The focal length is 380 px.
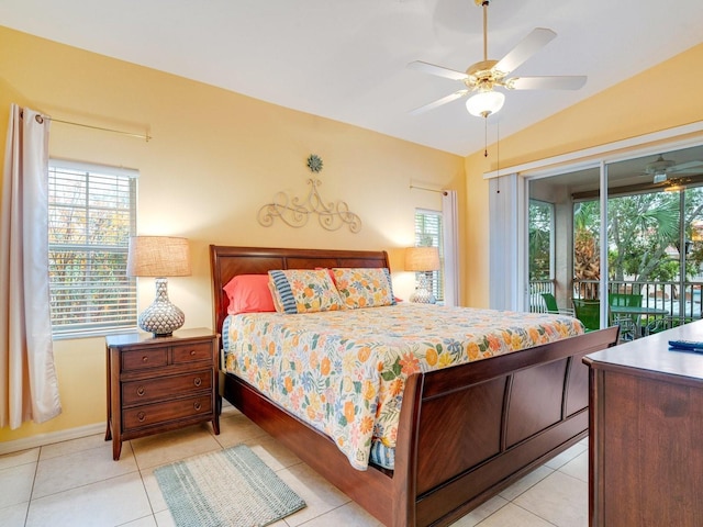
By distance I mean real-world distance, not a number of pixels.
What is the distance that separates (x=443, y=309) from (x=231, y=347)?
5.94ft

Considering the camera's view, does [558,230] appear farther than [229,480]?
Yes

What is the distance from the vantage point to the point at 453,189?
525 centimetres

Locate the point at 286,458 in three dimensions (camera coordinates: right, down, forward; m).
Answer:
(-0.42, 1.26, 2.47)

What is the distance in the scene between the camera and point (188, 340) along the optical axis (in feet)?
8.84

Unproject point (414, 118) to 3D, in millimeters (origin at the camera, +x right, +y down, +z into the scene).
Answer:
(704, -1621, 4250)

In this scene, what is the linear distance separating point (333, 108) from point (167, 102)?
154cm

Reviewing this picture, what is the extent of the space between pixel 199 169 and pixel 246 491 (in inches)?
98.7

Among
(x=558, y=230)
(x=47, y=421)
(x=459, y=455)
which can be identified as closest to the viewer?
(x=459, y=455)

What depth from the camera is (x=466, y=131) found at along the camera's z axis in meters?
4.67

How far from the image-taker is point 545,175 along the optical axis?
15.5 feet

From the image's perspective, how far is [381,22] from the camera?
279 cm

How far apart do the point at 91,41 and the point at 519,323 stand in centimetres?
353

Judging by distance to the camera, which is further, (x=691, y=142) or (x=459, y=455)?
(x=691, y=142)

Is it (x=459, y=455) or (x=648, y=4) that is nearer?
(x=459, y=455)

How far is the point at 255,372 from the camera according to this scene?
8.62 feet

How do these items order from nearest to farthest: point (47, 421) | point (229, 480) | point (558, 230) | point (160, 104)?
point (229, 480) < point (47, 421) < point (160, 104) < point (558, 230)

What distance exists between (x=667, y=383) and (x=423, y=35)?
2849mm

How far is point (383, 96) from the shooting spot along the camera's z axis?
12.3 ft

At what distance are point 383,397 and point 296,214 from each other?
262cm

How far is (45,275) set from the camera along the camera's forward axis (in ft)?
8.41

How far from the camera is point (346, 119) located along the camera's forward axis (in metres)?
4.13

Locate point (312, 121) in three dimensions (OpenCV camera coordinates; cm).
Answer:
(-41, -148, 397)
